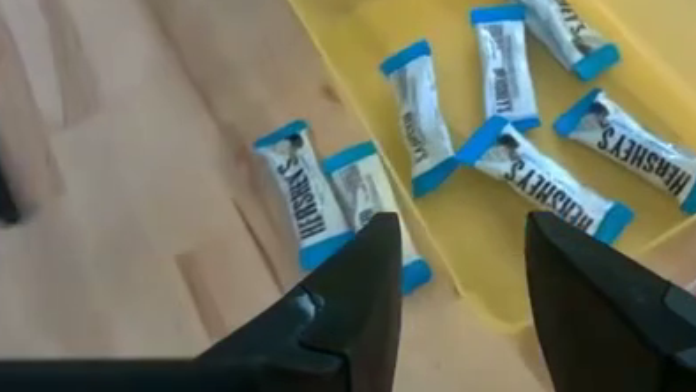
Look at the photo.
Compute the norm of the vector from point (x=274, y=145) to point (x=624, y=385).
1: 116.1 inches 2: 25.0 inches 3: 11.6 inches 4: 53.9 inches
3
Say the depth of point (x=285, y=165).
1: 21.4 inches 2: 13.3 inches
2
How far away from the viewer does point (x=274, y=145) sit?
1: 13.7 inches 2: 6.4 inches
1
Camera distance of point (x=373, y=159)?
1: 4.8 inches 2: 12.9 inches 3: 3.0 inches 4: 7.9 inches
2
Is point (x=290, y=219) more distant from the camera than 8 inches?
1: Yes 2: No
1
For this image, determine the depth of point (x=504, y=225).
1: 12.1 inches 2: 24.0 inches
1
